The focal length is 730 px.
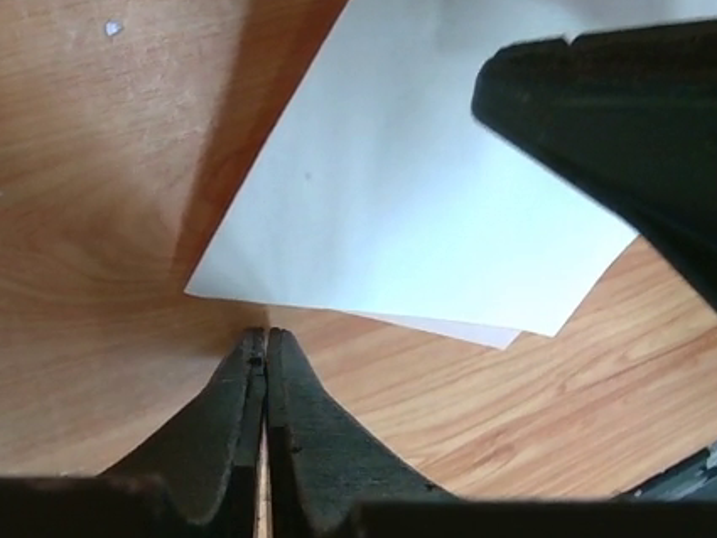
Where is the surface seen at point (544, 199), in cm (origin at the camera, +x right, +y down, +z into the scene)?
(4.1, -1.5, 16.8)

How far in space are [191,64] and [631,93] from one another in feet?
0.218

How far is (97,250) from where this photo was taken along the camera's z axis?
122mm

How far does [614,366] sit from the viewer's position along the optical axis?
0.235 metres

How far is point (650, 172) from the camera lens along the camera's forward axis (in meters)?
0.093

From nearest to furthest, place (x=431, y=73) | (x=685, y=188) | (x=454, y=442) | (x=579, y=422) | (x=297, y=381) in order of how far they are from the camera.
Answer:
(x=685, y=188), (x=297, y=381), (x=431, y=73), (x=454, y=442), (x=579, y=422)

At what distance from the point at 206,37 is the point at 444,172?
0.190 feet

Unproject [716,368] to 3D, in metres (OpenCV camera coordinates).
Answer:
(0.125, 0.035, 0.273)

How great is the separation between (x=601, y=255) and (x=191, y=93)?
116 millimetres

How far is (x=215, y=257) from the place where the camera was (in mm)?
135

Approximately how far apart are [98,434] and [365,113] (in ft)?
0.268

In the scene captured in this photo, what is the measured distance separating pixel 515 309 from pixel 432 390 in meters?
0.029

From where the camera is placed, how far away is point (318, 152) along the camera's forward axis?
0.446 feet

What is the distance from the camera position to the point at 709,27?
80mm

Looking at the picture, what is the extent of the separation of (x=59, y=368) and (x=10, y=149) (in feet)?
0.143

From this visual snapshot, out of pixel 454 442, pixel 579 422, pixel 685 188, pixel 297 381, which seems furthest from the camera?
pixel 579 422

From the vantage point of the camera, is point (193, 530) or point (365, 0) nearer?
point (193, 530)

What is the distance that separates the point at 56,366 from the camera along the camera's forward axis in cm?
12.8

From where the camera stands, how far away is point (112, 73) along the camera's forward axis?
109 mm

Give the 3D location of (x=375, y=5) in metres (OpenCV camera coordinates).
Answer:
(0.003, -0.046, 0.128)

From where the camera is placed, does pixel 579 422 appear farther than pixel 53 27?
Yes

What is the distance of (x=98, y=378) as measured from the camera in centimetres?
13.5

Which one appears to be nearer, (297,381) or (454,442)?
(297,381)
